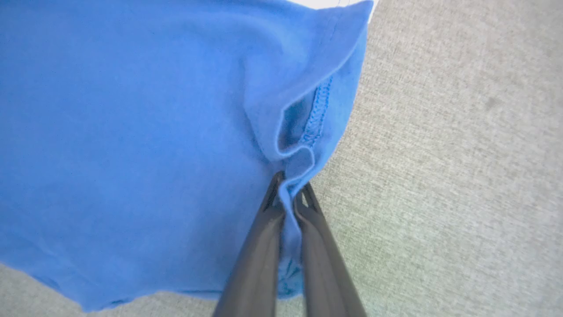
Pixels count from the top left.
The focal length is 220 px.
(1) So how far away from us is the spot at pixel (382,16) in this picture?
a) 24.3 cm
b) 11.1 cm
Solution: b
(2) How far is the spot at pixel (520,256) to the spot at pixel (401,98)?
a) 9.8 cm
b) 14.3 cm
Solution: a
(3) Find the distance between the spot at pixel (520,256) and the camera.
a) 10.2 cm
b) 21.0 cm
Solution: a
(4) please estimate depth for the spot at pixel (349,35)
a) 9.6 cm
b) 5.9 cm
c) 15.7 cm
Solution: a
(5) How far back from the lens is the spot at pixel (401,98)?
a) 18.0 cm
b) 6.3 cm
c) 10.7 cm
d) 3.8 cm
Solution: c
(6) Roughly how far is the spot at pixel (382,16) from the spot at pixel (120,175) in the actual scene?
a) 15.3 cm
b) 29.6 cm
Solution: a
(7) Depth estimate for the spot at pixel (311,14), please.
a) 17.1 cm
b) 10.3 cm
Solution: b
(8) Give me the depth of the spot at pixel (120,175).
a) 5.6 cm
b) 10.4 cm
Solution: b
